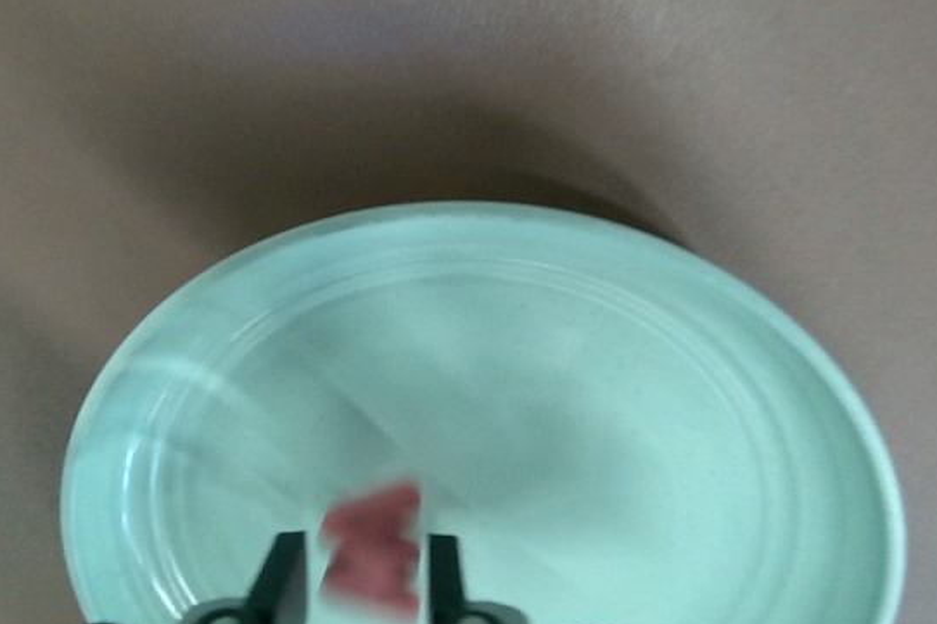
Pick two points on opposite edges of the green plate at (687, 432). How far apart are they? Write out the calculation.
Actual span ≈ 18.2 cm
Opposite edges: (63, 472), (894, 472)
Span in pixels = 894 − 63 = 831 px
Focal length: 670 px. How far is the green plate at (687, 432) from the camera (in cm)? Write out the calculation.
Depth = focal length × actual span ÷ span in pixels = 670 × 18.2 ÷ 831 = 14.7 cm
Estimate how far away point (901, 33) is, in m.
0.13
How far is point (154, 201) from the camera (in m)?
0.15
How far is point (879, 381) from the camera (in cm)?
15.7
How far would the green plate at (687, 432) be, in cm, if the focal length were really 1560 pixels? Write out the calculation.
Depth = focal length × actual span ÷ span in pixels = 1560 × 18.2 ÷ 831 = 34.2 cm
